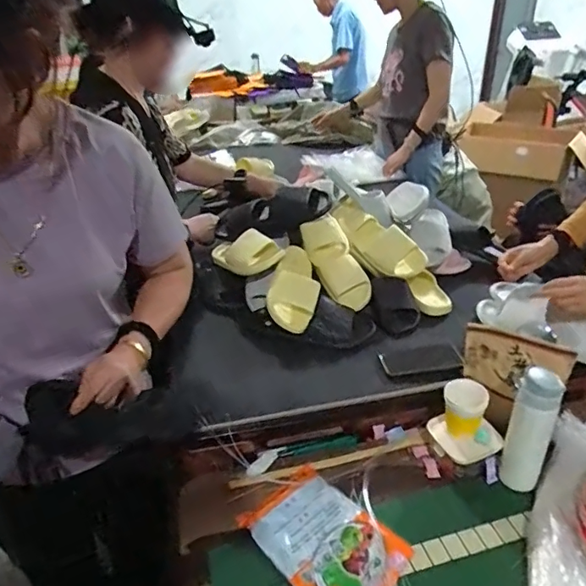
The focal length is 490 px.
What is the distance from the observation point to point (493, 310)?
1.070 m

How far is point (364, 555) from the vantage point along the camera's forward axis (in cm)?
74.0

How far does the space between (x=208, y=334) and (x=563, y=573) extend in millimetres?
709

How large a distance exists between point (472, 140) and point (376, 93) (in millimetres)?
781

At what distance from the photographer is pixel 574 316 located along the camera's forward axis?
1.000m

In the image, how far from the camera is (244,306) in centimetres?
111.2

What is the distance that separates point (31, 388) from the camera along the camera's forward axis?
68.8cm

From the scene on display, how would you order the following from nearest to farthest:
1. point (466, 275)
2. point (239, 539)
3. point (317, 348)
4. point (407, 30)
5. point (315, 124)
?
point (239, 539), point (317, 348), point (466, 275), point (407, 30), point (315, 124)

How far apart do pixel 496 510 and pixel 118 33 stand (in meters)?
1.193

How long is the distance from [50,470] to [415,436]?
24.99 inches

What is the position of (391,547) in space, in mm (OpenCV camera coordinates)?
(151, 389, 752)

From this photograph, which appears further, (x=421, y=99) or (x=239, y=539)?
(x=421, y=99)

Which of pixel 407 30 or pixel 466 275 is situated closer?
pixel 466 275

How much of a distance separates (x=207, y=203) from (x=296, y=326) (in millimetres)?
734

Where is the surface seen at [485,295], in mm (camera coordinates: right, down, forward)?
(449, 7, 1145)

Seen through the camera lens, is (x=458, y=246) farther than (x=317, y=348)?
Yes

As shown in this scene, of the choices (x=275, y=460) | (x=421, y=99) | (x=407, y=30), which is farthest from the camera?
(x=421, y=99)

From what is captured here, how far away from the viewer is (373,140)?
2250mm

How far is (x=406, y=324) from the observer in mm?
1051

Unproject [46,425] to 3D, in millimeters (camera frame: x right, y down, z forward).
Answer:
(-369, 198, 735)

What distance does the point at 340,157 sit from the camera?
200.9 cm

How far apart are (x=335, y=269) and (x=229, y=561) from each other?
61.7cm

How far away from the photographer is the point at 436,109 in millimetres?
1788
